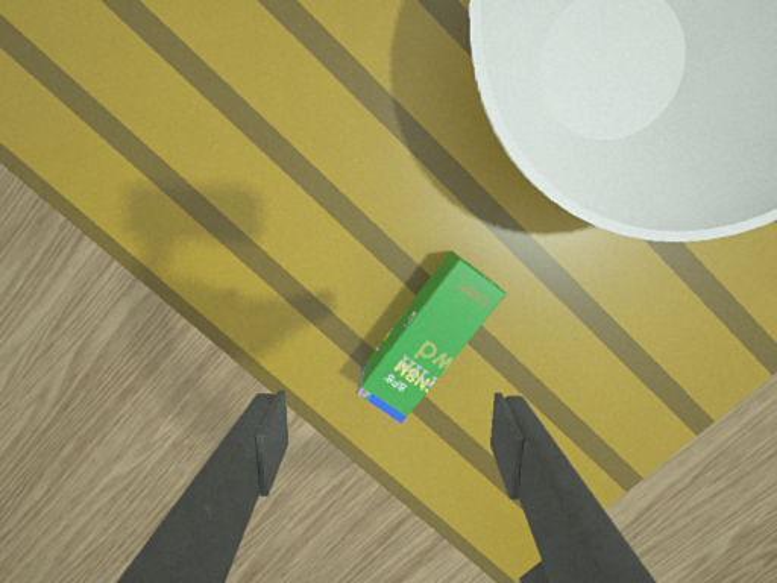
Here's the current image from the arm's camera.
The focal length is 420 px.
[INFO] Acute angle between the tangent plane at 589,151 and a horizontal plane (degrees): 47
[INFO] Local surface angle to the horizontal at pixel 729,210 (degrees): 74
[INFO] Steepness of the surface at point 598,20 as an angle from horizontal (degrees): 0
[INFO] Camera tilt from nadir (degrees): 12
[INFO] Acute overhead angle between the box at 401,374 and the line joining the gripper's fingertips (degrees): 55
